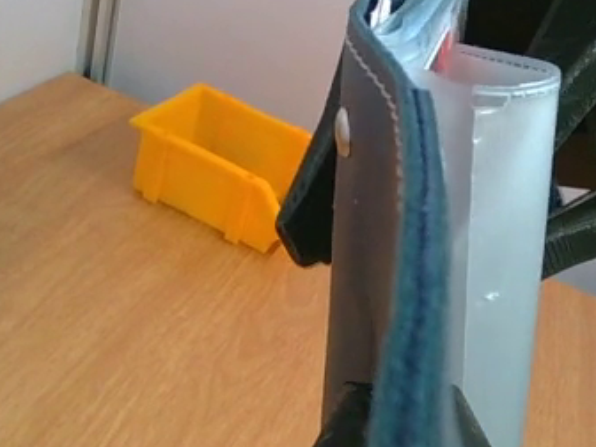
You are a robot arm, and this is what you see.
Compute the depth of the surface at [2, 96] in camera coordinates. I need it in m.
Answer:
roughly 0.763 meters
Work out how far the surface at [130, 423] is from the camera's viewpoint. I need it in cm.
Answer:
roughly 49.3 centimeters
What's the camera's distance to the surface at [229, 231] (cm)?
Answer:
roughly 66.3 centimeters
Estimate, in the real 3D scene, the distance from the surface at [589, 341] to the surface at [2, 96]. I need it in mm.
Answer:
roughly 657 millimeters
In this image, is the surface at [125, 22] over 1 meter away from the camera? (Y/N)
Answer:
N
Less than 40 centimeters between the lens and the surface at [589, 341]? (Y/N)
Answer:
N
